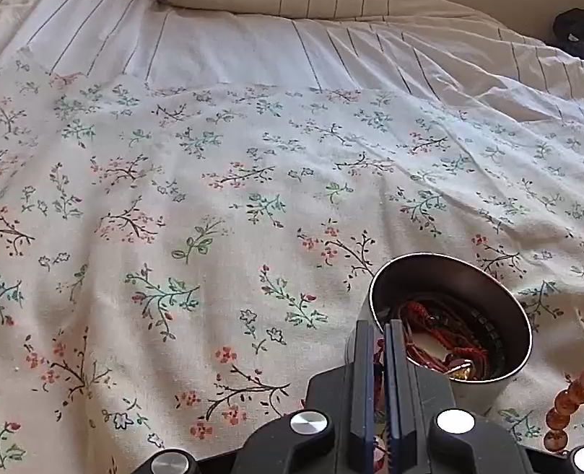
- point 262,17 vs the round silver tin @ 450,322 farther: Point 262,17
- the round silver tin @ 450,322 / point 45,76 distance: 55.6cm
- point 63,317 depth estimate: 25.1cm
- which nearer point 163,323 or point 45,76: Point 163,323
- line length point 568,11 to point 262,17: 86.5cm
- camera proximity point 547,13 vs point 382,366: Point 382,366
